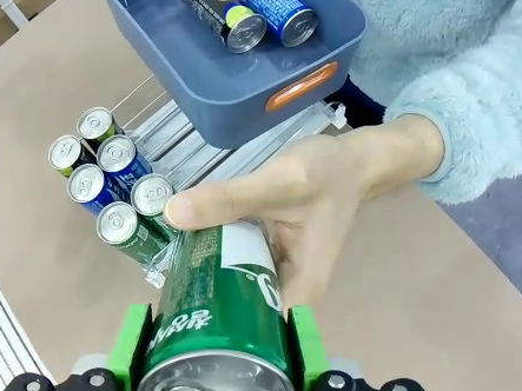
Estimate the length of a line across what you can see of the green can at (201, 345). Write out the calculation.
Physical size ~ 4.3 cm
Edges: (146, 354), (285, 332)
Apparent size = sqrt((285 - 146)**2 + (354 - 332)**2) = 141 px
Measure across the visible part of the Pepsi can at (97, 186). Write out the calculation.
Physical size ~ 4.8 cm
Edges: (80, 203), (108, 176)
Apparent size = sqrt((108 - 80)**2 + (203 - 176)**2) = 39 px
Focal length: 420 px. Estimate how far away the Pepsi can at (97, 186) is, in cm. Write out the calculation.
Distance from the camera = focal length * physical size / apparent size = 420 * 4.8 / 39 = 51.7 cm
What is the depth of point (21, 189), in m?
0.700
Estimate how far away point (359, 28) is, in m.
0.375
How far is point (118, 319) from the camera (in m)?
0.594
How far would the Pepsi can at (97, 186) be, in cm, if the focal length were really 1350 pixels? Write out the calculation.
Distance from the camera = focal length * physical size / apparent size = 1350 * 4.8 / 39 = 166.2 cm
